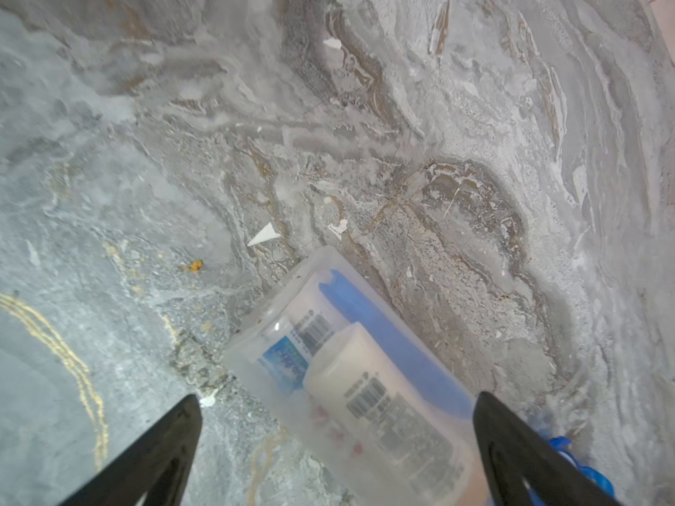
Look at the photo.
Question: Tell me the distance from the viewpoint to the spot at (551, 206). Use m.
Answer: 0.256 m

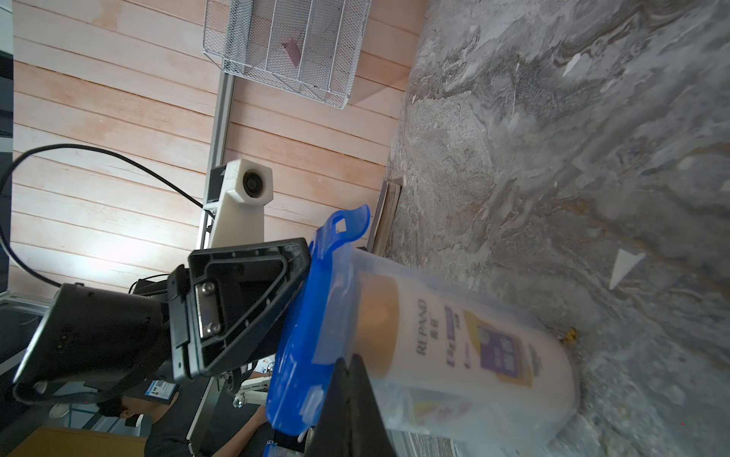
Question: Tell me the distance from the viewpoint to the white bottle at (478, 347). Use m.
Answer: 0.114 m

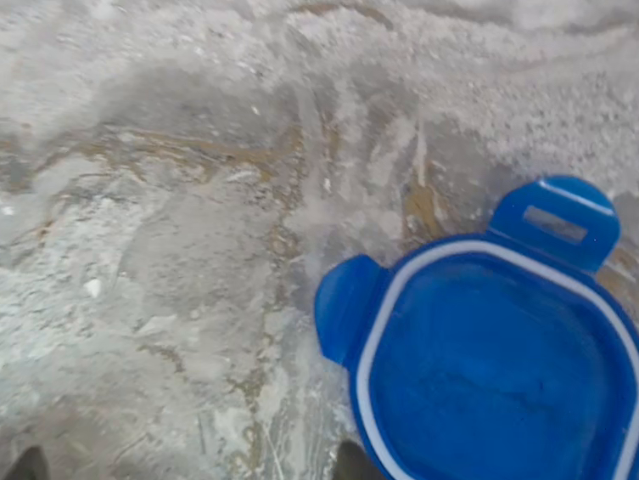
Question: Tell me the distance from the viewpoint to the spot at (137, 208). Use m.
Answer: 0.212 m

